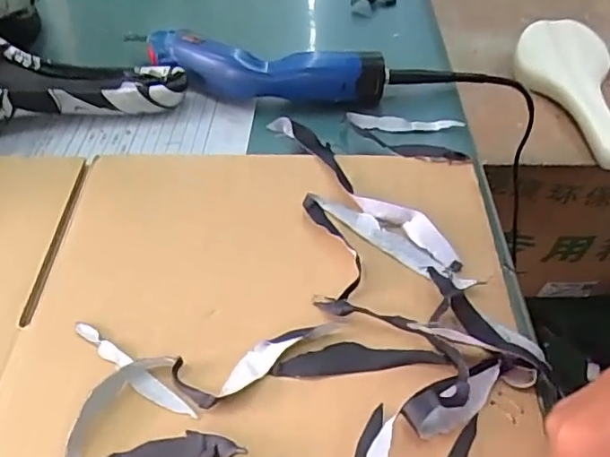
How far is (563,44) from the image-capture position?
890 millimetres

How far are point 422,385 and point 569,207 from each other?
783 mm

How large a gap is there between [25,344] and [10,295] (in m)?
0.046

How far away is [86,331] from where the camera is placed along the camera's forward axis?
328 mm

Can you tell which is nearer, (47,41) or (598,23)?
(47,41)

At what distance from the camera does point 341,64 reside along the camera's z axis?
486 millimetres

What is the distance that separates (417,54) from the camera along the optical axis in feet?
2.517

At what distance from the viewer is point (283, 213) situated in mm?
396

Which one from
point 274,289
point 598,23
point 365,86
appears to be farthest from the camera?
point 598,23

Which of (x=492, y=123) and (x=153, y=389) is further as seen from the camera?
(x=492, y=123)

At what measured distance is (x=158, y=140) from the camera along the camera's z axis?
0.476 metres

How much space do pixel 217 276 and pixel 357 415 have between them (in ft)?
0.406

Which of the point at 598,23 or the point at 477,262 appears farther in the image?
the point at 598,23

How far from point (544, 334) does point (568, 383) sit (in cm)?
10.5

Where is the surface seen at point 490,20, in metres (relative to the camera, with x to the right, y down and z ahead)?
(0.341, -0.384, 1.036)

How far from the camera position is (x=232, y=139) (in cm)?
48.4

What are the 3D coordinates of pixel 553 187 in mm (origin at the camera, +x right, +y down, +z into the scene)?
(413, -68, 936)

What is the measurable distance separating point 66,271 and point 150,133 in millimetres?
166

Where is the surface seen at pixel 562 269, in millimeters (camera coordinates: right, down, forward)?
(491, 78, 1075)

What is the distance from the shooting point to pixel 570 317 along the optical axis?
3.901 feet

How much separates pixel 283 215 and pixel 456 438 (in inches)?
7.20

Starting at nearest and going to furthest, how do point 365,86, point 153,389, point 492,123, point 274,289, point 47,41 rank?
1. point 153,389
2. point 274,289
3. point 365,86
4. point 492,123
5. point 47,41

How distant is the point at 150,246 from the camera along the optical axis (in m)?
0.368
